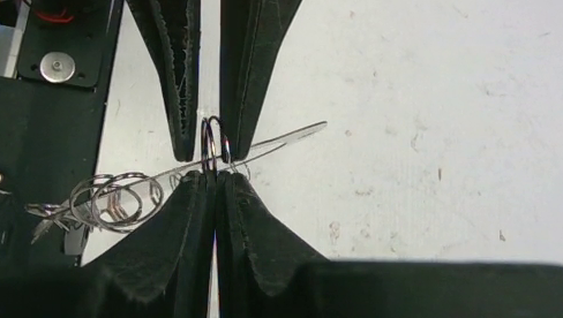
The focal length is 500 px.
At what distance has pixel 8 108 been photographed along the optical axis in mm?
398

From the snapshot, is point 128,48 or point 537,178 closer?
point 128,48

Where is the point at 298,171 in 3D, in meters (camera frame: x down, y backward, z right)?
(0.011, -0.489, 0.015)

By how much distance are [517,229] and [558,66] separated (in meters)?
0.225

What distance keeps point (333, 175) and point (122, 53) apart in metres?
0.234

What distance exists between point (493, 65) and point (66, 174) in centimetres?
49.0

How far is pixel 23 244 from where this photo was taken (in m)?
0.384

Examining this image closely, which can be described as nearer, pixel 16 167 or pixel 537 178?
pixel 16 167

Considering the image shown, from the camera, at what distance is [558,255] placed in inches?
22.95

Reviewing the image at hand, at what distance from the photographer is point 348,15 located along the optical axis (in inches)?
21.68

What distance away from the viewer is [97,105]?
1.404 ft

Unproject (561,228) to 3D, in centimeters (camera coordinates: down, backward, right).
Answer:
(7.5, -59.2, 30.4)

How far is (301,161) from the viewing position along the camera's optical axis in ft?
1.617

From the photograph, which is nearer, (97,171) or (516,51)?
(97,171)

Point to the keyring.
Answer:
(280, 138)

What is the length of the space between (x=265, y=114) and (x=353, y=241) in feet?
0.482

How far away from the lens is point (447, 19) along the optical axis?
600 mm

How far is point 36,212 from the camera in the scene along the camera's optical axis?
39.2 cm
